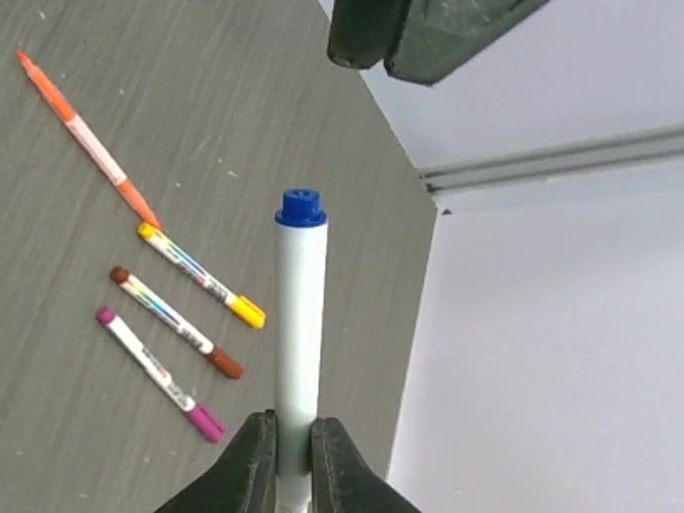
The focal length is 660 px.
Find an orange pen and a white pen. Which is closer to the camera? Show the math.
Orange pen: at (46, 86), depth ≈ 37.7 cm
White pen: at (302, 220), depth ≈ 11.9 cm
Depths: 11.9 < 37.7
Closer: white pen
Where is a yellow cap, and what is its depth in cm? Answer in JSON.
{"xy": [247, 309], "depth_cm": 52.4}
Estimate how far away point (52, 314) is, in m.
0.39
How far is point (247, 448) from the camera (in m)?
0.12
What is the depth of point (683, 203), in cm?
74.7
